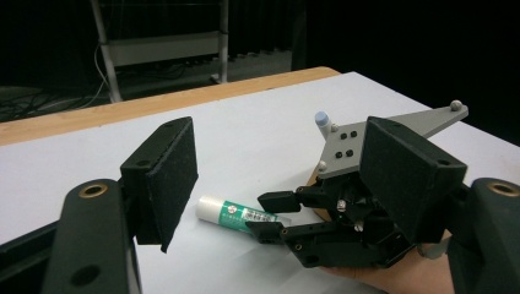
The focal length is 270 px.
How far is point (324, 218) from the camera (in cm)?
29.6
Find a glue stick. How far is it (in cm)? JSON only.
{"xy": [221, 211], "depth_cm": 27.2}
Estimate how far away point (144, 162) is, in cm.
7.9
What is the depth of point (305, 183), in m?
0.348
